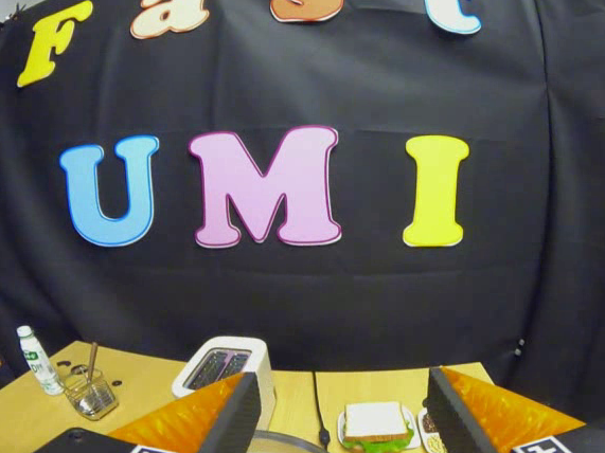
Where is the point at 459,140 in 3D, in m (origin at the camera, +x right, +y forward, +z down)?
(0.417, 0.822, -0.266)

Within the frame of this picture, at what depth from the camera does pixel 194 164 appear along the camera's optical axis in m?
0.85

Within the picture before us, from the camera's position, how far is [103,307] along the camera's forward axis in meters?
0.88

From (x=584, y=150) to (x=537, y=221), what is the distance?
0.29 m

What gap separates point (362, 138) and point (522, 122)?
1.641 ft

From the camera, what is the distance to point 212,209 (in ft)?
2.80

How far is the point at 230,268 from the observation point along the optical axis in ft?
2.85

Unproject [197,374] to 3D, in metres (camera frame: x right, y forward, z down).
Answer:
(-0.183, 0.509, 0.280)

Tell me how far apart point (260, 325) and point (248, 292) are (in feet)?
0.35

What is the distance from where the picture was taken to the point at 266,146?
0.84 metres

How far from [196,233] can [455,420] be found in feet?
2.76

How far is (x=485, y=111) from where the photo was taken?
0.81m

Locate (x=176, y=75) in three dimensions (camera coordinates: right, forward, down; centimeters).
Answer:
(-36.6, 82.8, -47.5)

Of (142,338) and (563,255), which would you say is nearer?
(563,255)

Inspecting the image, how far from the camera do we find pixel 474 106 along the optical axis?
2.663ft

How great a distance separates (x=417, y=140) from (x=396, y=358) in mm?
682

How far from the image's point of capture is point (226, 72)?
0.83 meters

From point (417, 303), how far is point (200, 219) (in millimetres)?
624

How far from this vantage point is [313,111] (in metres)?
0.83
